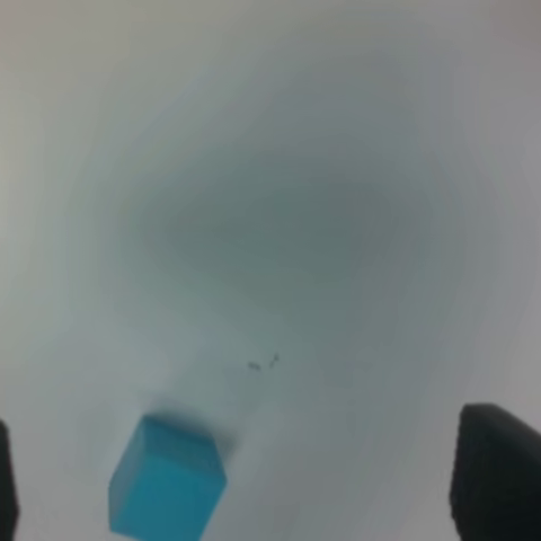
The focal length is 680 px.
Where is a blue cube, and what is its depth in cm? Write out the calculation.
Position in the image: (168, 479)
Endpoints: (120, 461), (216, 506)
Size in pixels = √((216 − 120)² + (506 − 461)²) = 106 px
True size ≈ 5.1 cm
Depth = focal length × true size / size in pixels = 680 × 5.1 / 106 = 32.7 cm
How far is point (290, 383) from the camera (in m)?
0.339
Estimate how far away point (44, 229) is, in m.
0.304
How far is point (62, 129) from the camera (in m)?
0.295
